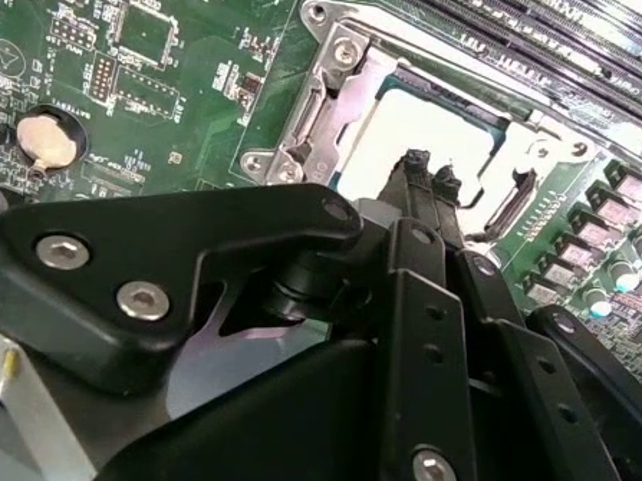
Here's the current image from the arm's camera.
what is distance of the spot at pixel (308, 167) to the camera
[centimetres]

19.0

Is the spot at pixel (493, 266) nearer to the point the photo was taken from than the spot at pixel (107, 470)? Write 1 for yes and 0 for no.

0

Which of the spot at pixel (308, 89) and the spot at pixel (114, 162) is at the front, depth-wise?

spot at pixel (308, 89)

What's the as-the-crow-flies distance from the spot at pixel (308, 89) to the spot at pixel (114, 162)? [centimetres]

7.9

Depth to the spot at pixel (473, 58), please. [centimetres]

16.7

